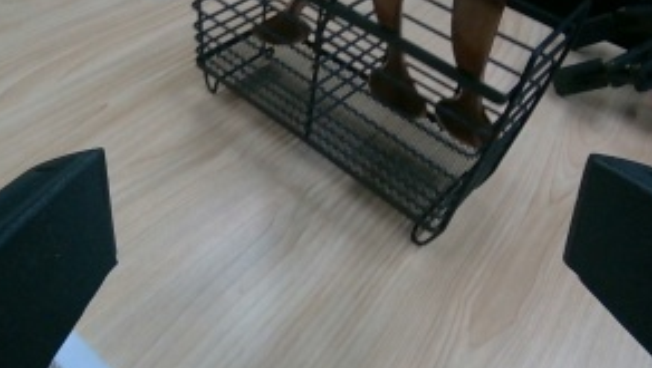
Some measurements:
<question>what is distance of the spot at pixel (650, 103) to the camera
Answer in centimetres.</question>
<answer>38.4</answer>
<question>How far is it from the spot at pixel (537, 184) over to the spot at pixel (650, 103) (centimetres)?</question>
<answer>12.6</answer>
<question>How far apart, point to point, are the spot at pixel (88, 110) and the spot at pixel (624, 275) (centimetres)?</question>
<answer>33.1</answer>
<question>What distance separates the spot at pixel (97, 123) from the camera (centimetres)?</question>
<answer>32.0</answer>
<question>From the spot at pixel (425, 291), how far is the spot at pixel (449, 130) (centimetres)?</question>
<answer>9.4</answer>
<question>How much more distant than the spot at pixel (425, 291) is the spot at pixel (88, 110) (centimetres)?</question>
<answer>4.6</answer>
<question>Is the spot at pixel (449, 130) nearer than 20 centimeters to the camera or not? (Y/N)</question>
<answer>N</answer>
